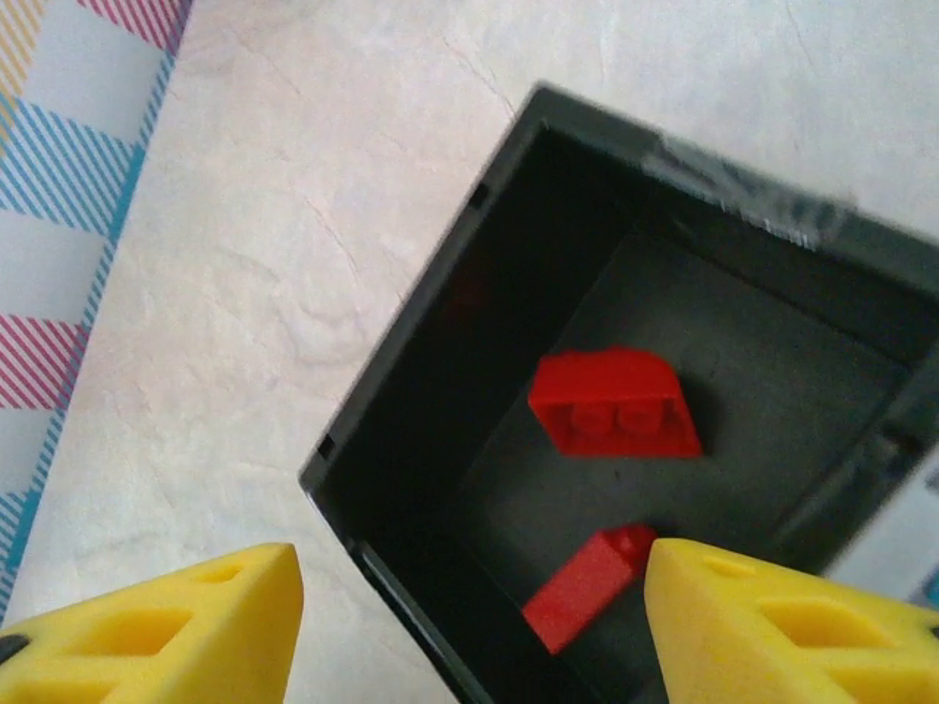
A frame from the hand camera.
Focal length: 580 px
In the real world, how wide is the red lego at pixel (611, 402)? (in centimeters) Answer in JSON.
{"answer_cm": 4.6}
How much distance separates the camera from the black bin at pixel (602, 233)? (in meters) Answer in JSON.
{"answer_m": 0.204}
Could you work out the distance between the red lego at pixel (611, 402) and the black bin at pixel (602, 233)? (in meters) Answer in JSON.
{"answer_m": 0.065}
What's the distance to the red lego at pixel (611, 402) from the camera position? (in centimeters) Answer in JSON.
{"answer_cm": 17.3}
